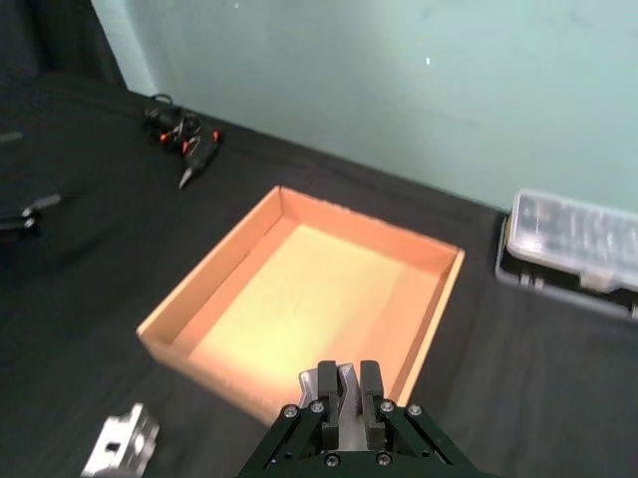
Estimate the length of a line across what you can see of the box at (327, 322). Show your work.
True span ≈ 20.1 cm
Opposite edges: (192, 271), (424, 359)
Span in the image = √((424 − 192)² + (359 − 271)²) = 248 px
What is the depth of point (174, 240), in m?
0.417
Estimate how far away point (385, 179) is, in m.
0.492
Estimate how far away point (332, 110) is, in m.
0.822
